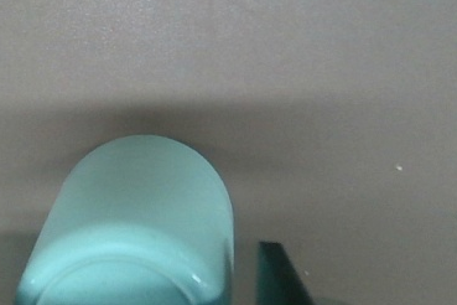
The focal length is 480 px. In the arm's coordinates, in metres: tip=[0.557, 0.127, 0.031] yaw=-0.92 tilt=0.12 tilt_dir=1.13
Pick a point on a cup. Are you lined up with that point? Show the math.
Cup: at (130, 239)
Spot straight below the gripper: (126, 255)
Gap right in the picture ≈ 0.007 m
Gap up in the picture ≈ 0.022 m
Picture right, in the arm's axes = (cos(yaw), sin(yaw)) = (cos(-0.92), sin(-0.92)) = (0.606, -0.796)
Picture up, in the arm's axes = (-sin(yaw), cos(yaw)) = (0.796, 0.606)
Move = gap right · picture right + gap up · picture up = 0.007 · (0.606, -0.796) + 0.022 · (0.796, 0.606) = (0.022, 0.008) m
Goal = tip + move = (0.557, 0.127) + (0.022, 0.008) = (0.579, 0.135) m
Distance to move = √(0.022² + 0.008²) = 0.023 m
Lined up (within 0.02 m)? 0.023 ≥ 0.02, so no
